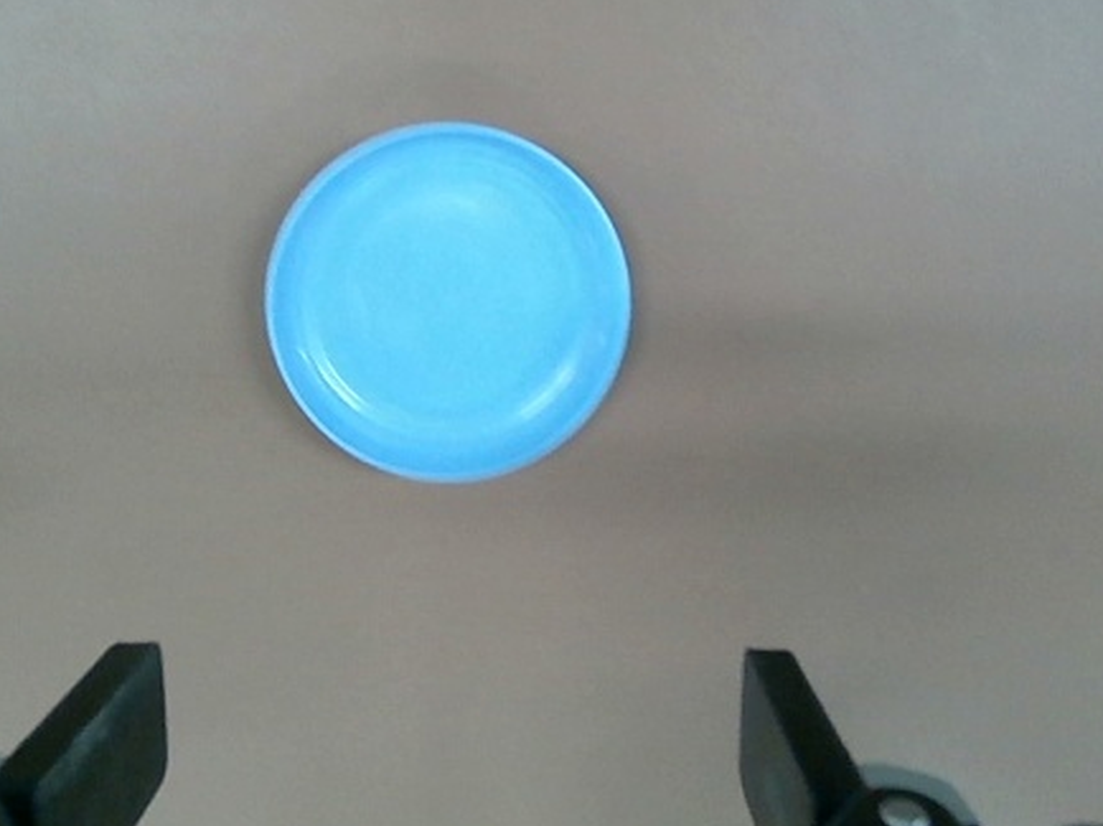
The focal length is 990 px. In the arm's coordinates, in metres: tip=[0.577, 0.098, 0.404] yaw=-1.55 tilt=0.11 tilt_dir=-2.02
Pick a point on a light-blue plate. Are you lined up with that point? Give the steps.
Light-blue plate: at (451, 303)
Where the gripper would land: (430, 305)
Gap right in the picture ≈ 0.012 m
Gap up in the picture ≈ 0.001 m
Picture right, in the arm's axes = (cos(yaw), sin(yaw)) = (cos(-1.55), sin(-1.55)) = (0.021, -1.000)
Picture up, in the arm's axes = (-sin(yaw), cos(yaw)) = (1.000, 0.021)
Move = gap right · picture right + gap up · picture up = 0.012 · (0.021, -1.000) + 0.001 · (1.000, 0.021) = (0.001, -0.012) m
New position = tip + move = (0.577, 0.098) + (0.001, -0.012) = (0.578, 0.086) m
Length of the move = √(0.001² + (-0.012)²) = 0.012 m
Lined up (within 0.02 m)? 0.012 < 0.02, so yes
